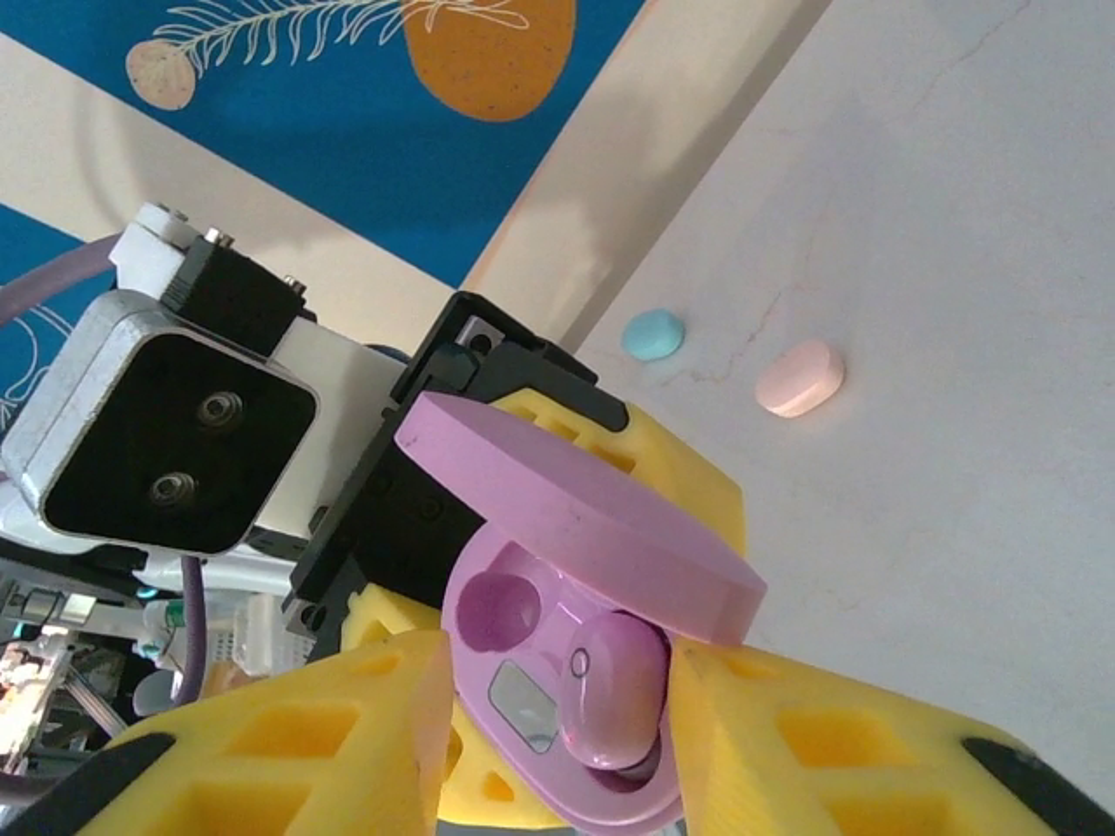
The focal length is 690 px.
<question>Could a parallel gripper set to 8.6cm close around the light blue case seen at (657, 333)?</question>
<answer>Yes</answer>
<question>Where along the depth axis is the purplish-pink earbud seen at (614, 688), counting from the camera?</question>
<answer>0.091m</answer>
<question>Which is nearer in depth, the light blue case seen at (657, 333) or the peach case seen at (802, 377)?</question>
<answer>The peach case</answer>
